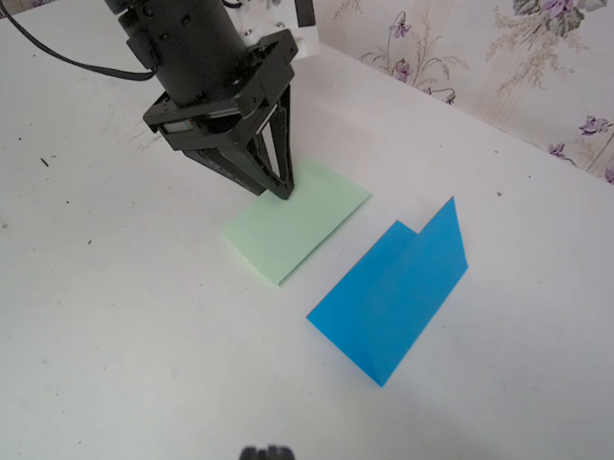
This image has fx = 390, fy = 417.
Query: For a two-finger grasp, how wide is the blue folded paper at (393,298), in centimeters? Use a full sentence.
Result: A gripper closing on the blue folded paper at (393,298) needs an opening of about 6.1 centimeters.
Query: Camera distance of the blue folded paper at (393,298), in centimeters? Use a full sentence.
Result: Relative to the camera, the blue folded paper at (393,298) sits at a depth of 24.1 centimeters.
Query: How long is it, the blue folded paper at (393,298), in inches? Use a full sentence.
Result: The estimate for the length of the blue folded paper at (393,298) is 4.7 inches.
